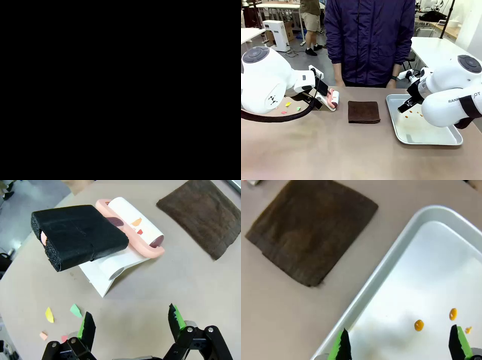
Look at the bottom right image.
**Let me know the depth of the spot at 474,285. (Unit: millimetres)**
243

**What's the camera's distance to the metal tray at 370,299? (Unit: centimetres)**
24.2

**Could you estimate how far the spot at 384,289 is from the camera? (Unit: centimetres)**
24.5

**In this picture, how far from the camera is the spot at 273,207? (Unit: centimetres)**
27.1

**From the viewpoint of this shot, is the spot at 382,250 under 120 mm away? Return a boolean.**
False

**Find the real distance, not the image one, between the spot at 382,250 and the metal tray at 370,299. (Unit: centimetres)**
7.1

